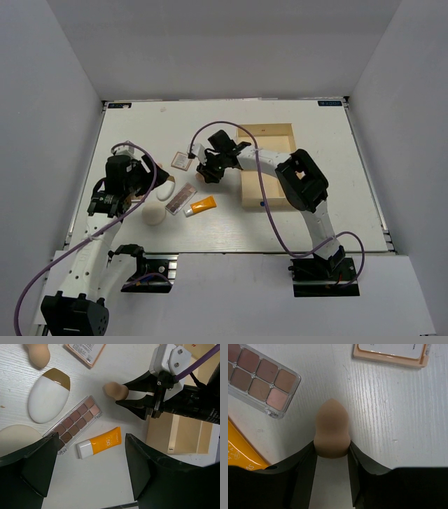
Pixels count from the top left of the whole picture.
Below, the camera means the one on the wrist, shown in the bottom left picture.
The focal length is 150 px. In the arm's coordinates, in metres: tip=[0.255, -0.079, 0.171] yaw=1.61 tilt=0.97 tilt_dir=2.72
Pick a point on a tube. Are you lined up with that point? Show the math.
Tube: pixel (99, 445)
Where the gripper would land if lowered straight down: (49, 424)
Error right in the image ≈ 0.102 m
Error up in the image ≈ -0.049 m
Image right, in the arm's axes = (cos(yaw), sin(yaw)) = (cos(1.61), sin(1.61)) = (-0.039, 0.999)
Image up, in the arm's axes = (-sin(yaw), cos(yaw)) = (-0.999, -0.039)
Move = error right × image right + error up × image up = 0.102 × (-0.039, 0.999) + (-0.049) × (-0.999, -0.039) = (0.045, 0.104) m
Target = tip + move = (0.255, -0.079) + (0.045, 0.104) = (0.300, 0.025) m
Distance to move = √(0.045² + 0.104²) = 0.113 m
Lined up (within 0.02 m)? 0.113 ≥ 0.02, so no
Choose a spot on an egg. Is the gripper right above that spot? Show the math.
Egg: pixel (48, 399)
Where the gripper would land if lowered straight down: (49, 424)
Error right in the image ≈ -0.007 m
Error up in the image ≈ 0.046 m
Image right, in the arm's axes = (cos(yaw), sin(yaw)) = (cos(1.61), sin(1.61)) = (-0.039, 0.999)
Image up, in the arm's axes = (-sin(yaw), cos(yaw)) = (-0.999, -0.039)
Move = error right × image right + error up × image up = -0.007 × (-0.039, 0.999) + 0.046 × (-0.999, -0.039) = (-0.046, -0.009) m
Target = tip + move = (0.255, -0.079) + (-0.046, -0.009) = (0.209, -0.088) m
Distance to move = √((-0.046)² + (-0.009)²) = 0.047 m
Lined up (within 0.02 m)? 0.047 ≥ 0.02, so no
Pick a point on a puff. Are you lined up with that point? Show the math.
Puff: pixel (10, 440)
Where the gripper would land if lowered straight down: (49, 424)
Error right in the image ≈ -0.066 m
Error up in the image ≈ -0.025 m
Image right, in the arm's axes = (cos(yaw), sin(yaw)) = (cos(1.61), sin(1.61)) = (-0.039, 0.999)
Image up, in the arm's axes = (-sin(yaw), cos(yaw)) = (-0.999, -0.039)
Move = error right × image right + error up × image up = -0.066 × (-0.039, 0.999) + (-0.025) × (-0.999, -0.039) = (0.028, -0.065) m
Target = tip + move = (0.255, -0.079) + (0.028, -0.065) = (0.283, -0.144) m
Distance to move = √(0.028² + (-0.065)²) = 0.071 m
Lined up (within 0.02 m)? 0.071 ≥ 0.02, so no
